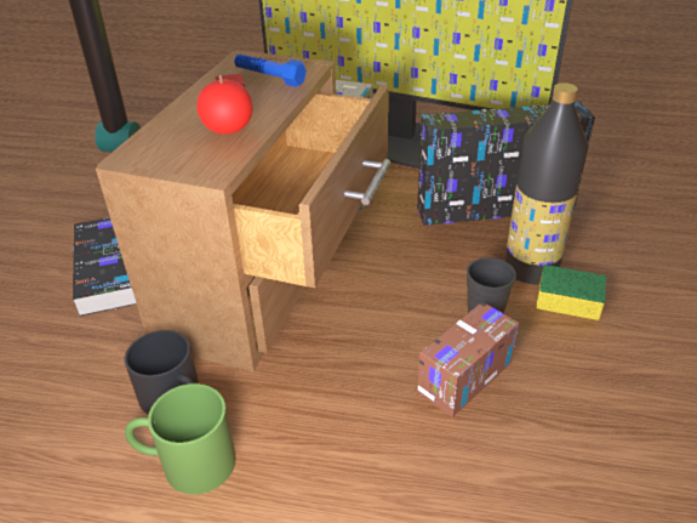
more remote of the box at [475, 161] and the bottle at [547, 187] ... The box.
depth of the mug at [156, 361] ... 0.909 m.
the point at [101, 437] compared to the point at [415, 185], nearer ... The point at [101, 437].
farther from viewpoint the point at [484, 96] vs the point at [518, 250] ... The point at [484, 96].
the sponge at [571, 291] observed depth ... 0.976 m.
sensor-to-point at [79, 74] distance ... 1.723 m.
camera range to the point at [457, 140] ... 1.081 m.
